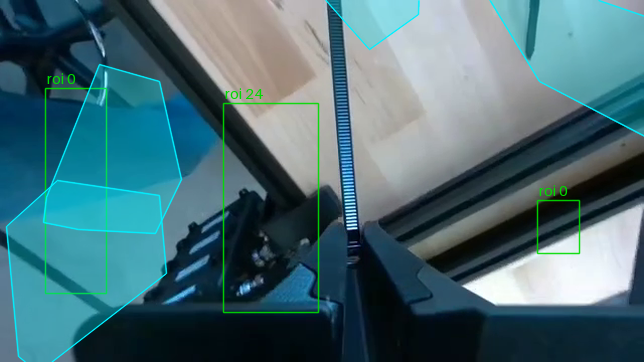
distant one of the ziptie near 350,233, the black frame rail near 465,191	the black frame rail
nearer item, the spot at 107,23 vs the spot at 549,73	the spot at 549,73
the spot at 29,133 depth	36.5 cm
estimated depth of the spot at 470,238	22.3 cm
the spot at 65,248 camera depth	117.0 cm
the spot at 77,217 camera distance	111.2 cm
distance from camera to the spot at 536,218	21.5 cm
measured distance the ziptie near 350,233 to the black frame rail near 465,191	14.5 cm
